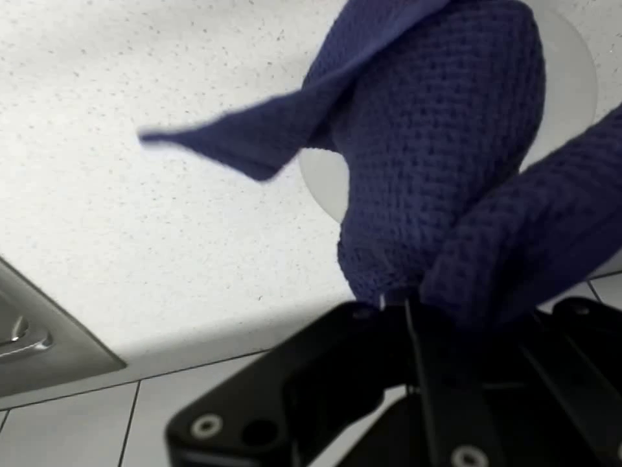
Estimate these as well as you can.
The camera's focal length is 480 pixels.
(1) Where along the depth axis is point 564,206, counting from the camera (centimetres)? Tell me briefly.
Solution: 10.7 centimeters, roughly.
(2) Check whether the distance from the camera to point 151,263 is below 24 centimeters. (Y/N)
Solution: N
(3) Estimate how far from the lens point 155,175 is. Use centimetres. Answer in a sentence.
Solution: I'd say 43.1 centimeters.
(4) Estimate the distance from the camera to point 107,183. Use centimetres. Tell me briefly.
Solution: Around 43.6 centimeters.
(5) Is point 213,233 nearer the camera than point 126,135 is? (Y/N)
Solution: N
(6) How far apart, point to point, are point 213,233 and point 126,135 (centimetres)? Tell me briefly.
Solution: About 12.6 centimeters apart.
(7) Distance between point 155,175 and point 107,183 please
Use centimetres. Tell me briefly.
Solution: Around 4.3 centimeters.
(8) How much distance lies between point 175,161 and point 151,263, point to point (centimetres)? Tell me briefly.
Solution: Estimated: 14.1 centimeters.
